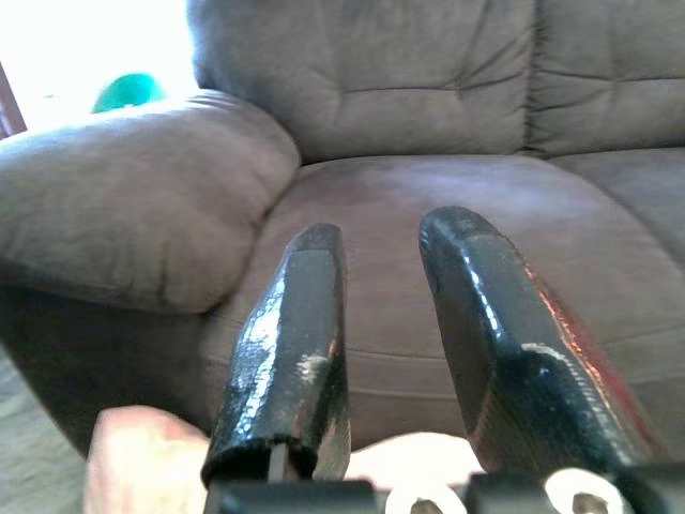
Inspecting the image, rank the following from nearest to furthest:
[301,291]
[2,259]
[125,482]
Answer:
[301,291] → [2,259] → [125,482]

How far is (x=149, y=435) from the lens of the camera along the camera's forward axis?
429 millimetres

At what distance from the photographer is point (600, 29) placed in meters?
0.822

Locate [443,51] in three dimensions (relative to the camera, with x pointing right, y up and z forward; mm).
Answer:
(197, 368, 815)

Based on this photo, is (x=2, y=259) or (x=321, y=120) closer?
(x=2, y=259)

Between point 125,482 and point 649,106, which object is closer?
point 125,482

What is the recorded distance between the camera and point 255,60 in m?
0.806

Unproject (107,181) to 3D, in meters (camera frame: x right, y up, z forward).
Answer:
(-0.203, 0.056, 0.375)

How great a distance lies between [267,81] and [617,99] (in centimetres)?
67.9

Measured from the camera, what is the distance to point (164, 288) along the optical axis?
0.371m

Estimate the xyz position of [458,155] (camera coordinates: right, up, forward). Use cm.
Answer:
(22.0, 16.7, 79.5)

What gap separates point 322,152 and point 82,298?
555 millimetres

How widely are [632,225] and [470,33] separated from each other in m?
0.494

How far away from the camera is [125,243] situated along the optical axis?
35.6cm

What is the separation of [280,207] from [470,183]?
26.7 cm

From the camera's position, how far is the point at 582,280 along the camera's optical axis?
43.7cm

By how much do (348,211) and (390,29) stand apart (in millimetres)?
455

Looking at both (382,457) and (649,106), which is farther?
(649,106)

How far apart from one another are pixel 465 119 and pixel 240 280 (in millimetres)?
588

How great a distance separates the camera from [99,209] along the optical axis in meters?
0.358

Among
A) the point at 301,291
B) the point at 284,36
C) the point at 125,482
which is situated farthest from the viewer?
the point at 284,36

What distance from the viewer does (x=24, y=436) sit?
32.52 inches

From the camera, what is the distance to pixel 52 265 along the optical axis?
350 mm
